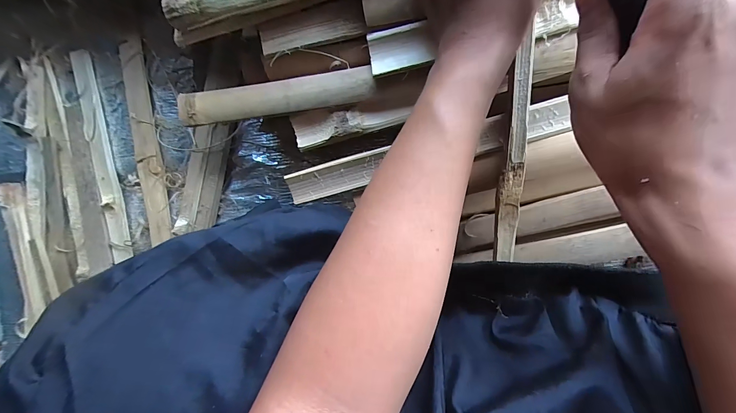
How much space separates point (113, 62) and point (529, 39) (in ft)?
1.540

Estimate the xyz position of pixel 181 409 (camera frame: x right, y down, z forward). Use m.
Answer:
(-0.115, 0.125, 0.196)

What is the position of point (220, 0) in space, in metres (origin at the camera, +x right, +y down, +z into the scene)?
(-0.116, -0.162, 0.252)

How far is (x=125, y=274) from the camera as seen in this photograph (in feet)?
0.715

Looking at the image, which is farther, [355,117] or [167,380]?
[355,117]

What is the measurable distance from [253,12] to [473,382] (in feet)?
1.098

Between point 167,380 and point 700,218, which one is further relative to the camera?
point 167,380

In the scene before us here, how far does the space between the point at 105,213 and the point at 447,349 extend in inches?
16.32

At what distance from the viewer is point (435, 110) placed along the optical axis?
0.621 feet

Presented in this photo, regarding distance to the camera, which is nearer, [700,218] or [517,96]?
[700,218]

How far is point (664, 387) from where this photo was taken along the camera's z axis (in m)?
0.204

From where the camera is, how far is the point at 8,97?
42.3 centimetres

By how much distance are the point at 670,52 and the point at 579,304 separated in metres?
0.196

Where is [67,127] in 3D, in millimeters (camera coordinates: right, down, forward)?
(-375, -99, 399)

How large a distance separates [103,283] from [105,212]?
22.5cm

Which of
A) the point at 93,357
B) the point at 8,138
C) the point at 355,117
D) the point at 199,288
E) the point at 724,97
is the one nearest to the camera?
the point at 724,97

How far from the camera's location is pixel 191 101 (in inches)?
12.06

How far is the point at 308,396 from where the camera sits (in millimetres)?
166

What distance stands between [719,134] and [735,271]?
0.206ft

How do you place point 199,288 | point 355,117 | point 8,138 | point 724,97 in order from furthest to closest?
point 8,138 → point 355,117 → point 199,288 → point 724,97

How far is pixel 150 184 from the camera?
1.242 feet

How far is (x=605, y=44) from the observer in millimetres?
172

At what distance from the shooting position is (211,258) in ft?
0.777
